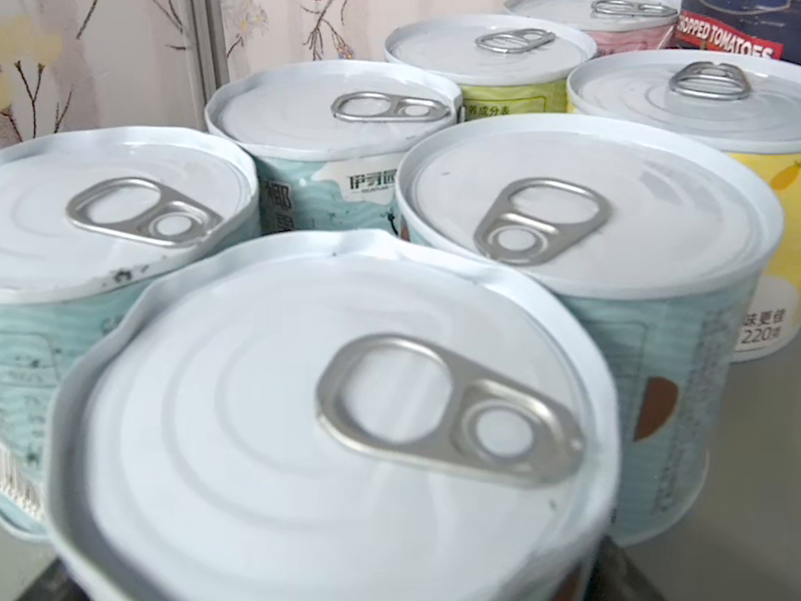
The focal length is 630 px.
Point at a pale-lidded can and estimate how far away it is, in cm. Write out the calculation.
Position in the image: (334, 466)
Edge pixels: (48, 512), (609, 512)
Span in the image = 609 - 48 = 561 px
Physical span ~ 6.3 cm
Distance from the camera = focal length * physical span / span in the image = 630 * 6.3 / 561 = 7.1 cm
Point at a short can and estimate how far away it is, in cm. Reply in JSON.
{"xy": [772, 111], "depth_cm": 16.7}
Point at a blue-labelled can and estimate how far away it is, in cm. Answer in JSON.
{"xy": [327, 123], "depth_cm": 17.5}
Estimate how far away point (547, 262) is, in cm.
11.2
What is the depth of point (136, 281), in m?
0.110
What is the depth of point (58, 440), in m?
0.079
